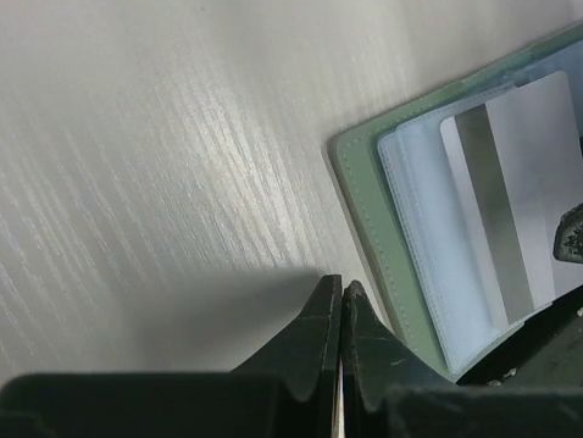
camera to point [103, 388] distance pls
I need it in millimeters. About 35 mm
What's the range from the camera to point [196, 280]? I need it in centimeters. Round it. About 13 cm
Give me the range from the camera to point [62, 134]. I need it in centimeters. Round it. About 12 cm
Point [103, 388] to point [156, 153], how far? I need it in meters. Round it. About 0.10 m
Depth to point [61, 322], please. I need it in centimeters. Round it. About 12 cm
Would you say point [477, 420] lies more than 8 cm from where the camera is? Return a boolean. False
